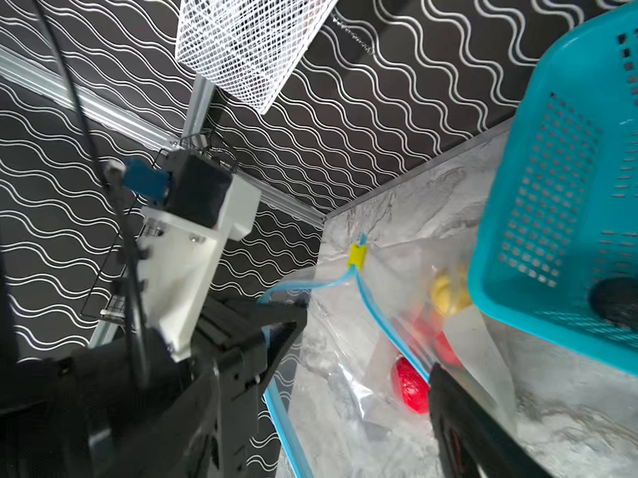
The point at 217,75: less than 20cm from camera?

nope

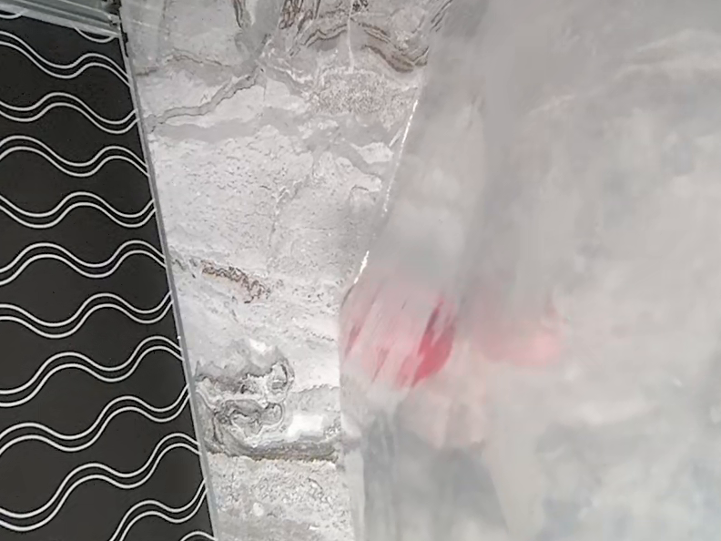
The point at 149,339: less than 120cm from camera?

yep

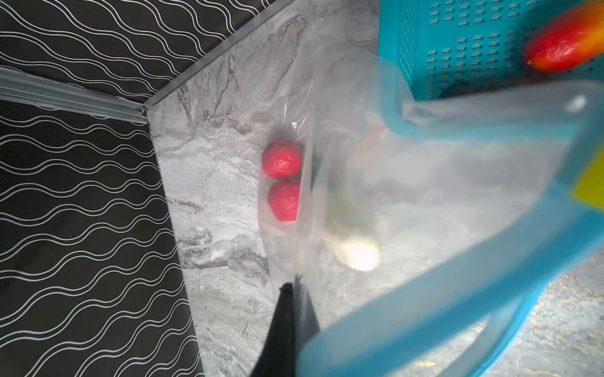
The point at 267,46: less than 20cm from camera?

nope

